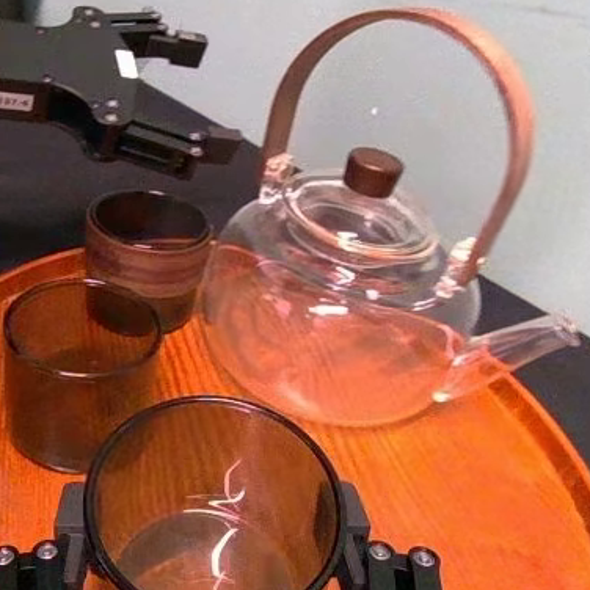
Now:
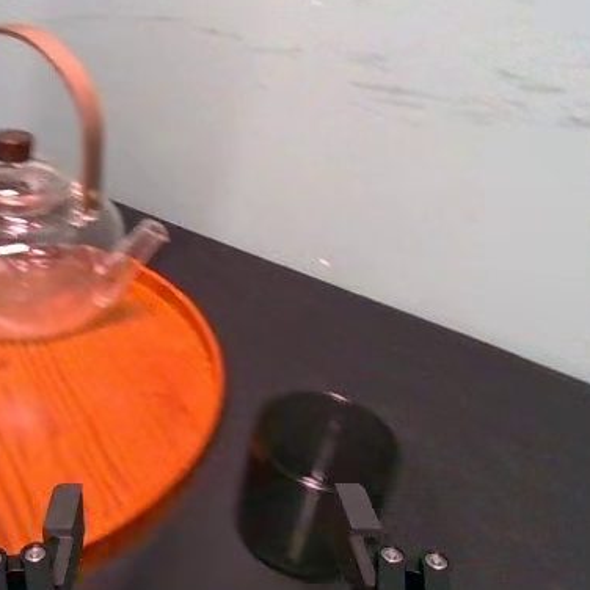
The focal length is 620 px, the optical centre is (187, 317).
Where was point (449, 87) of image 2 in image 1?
out of view
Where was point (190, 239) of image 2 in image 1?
[494, 294]
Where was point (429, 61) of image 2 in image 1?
out of view
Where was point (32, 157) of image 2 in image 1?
[393, 193]
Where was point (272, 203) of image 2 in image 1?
out of view
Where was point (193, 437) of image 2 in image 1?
out of view
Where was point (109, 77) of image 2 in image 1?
[428, 74]
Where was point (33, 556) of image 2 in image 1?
on the gripper
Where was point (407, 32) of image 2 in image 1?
out of view
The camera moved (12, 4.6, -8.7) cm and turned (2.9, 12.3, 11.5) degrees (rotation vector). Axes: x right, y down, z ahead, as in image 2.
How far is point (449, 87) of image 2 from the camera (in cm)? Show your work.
Same point in image 1: out of view, so can't triangulate
Depth by eye ≈ 43.4 cm
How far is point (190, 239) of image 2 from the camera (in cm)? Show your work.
Same point in image 1: (494, 294)
Lens distortion: small
With the camera's turn undone = (494, 294) rotated by (-2.9, -12.3, -11.5) degrees = (336, 283)
Disparity in x = 336 − 190 = 146 px
Pixels from centre = 336 − 187 = 149 px
Depth = (focal length × move right − pixels from centre × move ahead) ÷ disparity = (620 × 12 − 149 × (-8.7)) ÷ 146 = (7440 − (-1296.3)) ÷ 146 = 8736.3 ÷ 146 = 59.8 cm
